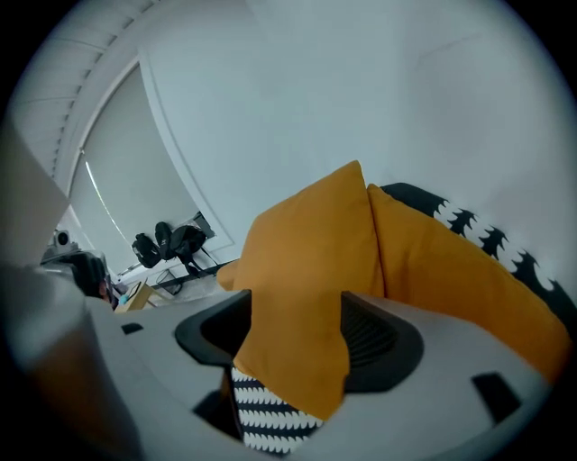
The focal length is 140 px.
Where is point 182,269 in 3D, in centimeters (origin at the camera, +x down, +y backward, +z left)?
(48.2, -128.8, 124.2)

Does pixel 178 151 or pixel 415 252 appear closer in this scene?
pixel 415 252

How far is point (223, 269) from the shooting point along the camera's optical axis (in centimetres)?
46.6

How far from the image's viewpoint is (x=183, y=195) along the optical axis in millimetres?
1051

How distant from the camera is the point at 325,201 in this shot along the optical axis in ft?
0.890

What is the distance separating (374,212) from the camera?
23.3 centimetres

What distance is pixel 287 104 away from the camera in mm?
674

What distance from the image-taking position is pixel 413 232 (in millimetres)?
160

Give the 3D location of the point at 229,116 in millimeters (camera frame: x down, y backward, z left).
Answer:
(-715, -686, 393)

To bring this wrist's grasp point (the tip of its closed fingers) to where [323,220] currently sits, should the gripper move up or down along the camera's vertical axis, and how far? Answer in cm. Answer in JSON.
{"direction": "up", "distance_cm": 6.7}

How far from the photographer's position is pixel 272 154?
82.5cm

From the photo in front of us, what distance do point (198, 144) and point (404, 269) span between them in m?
1.177

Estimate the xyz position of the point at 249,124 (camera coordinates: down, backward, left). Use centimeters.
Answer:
(-65.6, -72.4, 26.3)

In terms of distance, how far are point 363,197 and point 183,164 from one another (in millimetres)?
1162

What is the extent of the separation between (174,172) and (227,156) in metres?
0.613

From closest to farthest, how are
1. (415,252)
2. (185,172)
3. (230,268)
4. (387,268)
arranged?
(415,252)
(387,268)
(230,268)
(185,172)

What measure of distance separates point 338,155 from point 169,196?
1.489m

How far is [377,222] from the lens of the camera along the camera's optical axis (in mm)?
218

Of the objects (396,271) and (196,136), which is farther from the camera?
(196,136)

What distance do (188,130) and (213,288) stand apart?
1338mm

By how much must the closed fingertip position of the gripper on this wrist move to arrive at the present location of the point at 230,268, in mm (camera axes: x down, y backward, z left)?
(97, -355, 213)

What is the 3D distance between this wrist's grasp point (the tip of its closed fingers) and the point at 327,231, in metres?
0.154

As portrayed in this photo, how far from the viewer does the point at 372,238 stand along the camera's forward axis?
21.0cm

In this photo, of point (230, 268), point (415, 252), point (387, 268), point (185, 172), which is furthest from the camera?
point (185, 172)

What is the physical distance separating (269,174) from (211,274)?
1174mm

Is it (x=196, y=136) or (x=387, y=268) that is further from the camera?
(x=196, y=136)

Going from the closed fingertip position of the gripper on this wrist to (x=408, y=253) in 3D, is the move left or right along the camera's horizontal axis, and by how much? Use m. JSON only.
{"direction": "right", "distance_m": 0.168}
